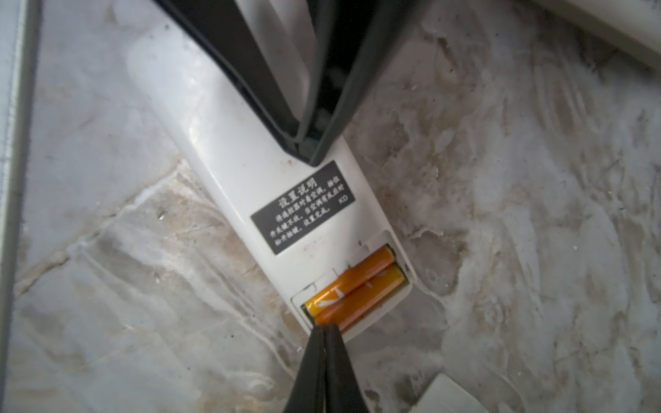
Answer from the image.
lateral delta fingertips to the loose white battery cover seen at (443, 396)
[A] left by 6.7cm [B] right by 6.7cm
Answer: B
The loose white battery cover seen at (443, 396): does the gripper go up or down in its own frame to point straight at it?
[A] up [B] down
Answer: B
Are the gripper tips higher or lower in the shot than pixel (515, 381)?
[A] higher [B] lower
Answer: A
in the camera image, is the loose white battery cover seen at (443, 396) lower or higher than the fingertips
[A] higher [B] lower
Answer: B
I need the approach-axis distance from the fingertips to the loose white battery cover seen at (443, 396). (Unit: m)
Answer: 0.008m
